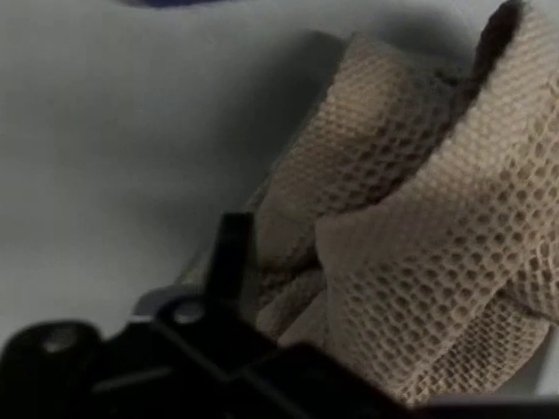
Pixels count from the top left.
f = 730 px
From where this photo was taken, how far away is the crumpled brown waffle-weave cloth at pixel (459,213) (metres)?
Approximately 0.199 metres
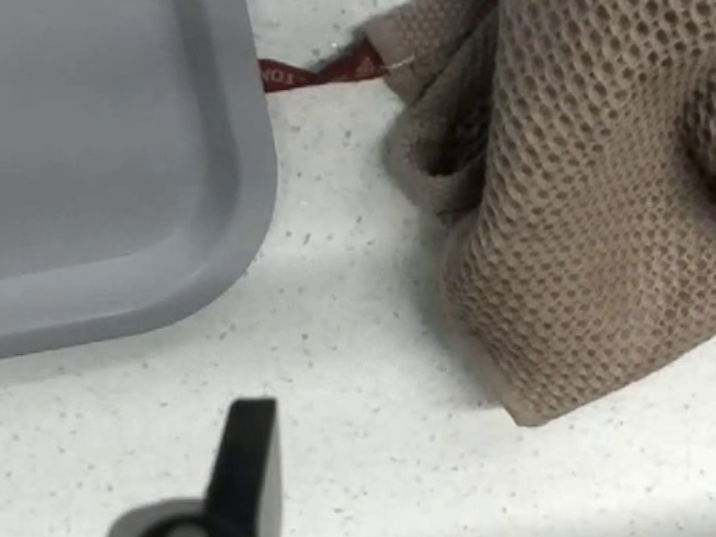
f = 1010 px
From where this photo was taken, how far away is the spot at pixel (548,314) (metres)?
Approximately 0.315 metres
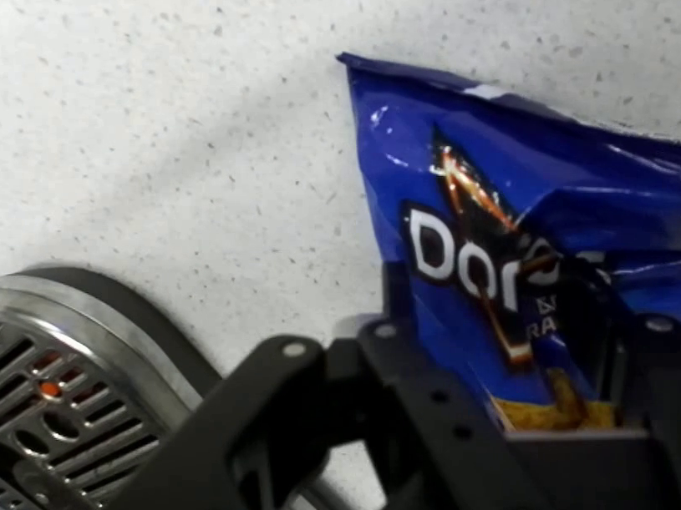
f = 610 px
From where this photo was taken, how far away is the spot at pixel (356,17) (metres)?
Approximately 0.186 metres
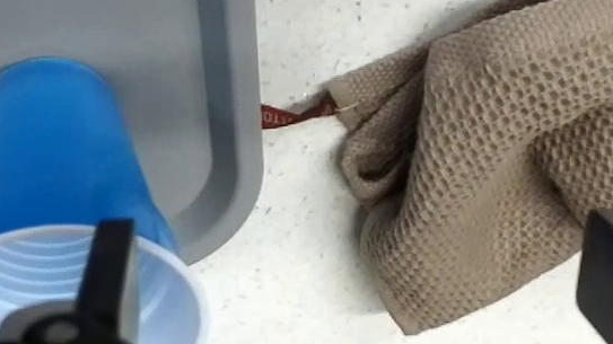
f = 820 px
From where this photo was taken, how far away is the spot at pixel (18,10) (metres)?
Approximately 0.300 metres
